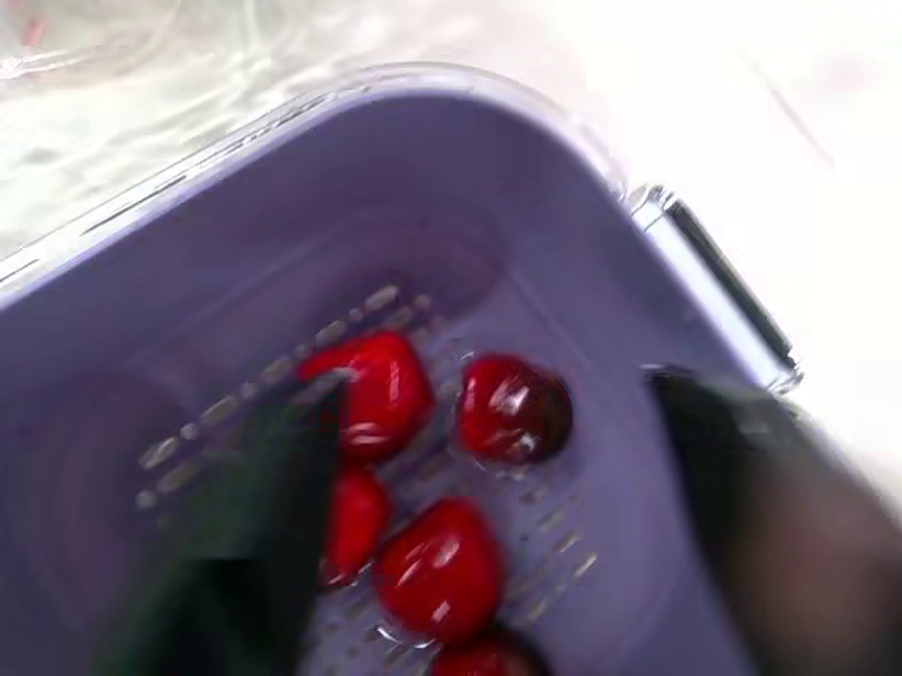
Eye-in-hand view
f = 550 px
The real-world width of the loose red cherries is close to 32 mm.
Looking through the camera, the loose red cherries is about 137 mm away.
